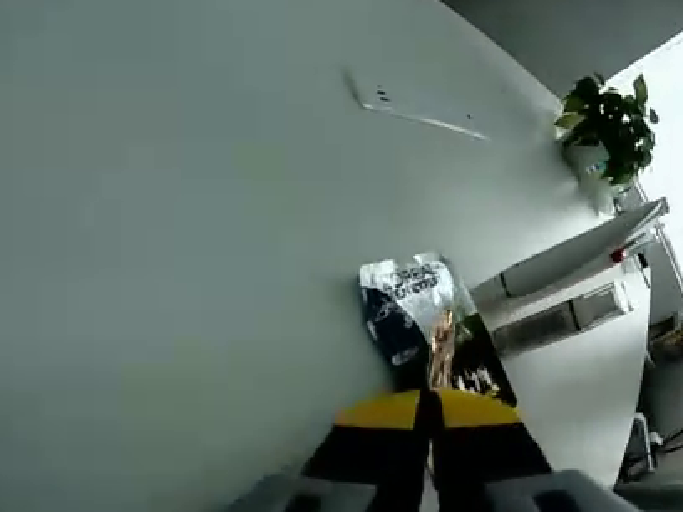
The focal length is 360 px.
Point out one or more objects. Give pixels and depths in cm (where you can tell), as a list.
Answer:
- potted plant (610, 129): 72.7 cm
- green packet (412, 303): 25.0 cm
- white table (131, 196): 16.9 cm
- small gold-brown sachet (446, 335)
- flat white strip (415, 109): 39.3 cm

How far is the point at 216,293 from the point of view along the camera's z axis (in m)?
0.179

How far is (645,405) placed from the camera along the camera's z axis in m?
1.408

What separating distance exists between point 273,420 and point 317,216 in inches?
5.29

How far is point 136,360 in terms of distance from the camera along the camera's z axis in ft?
0.461

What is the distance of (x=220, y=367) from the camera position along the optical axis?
0.537ft

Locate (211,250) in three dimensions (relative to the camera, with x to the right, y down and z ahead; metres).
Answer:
(-0.072, -0.002, 0.187)

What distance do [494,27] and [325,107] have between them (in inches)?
111.80

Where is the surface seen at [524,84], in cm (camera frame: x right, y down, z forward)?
(63.6, -62.1, 103.4)

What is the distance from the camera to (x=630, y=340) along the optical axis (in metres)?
0.585

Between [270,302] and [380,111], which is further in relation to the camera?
[380,111]

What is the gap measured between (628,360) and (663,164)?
6.654ft

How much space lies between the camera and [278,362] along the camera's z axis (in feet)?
0.596

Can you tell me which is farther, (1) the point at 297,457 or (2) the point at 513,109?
(2) the point at 513,109

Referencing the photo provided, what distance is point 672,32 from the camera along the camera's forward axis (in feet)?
3.998

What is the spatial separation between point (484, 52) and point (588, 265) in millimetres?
885

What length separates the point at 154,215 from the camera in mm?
174

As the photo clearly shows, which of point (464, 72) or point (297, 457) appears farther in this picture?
point (464, 72)
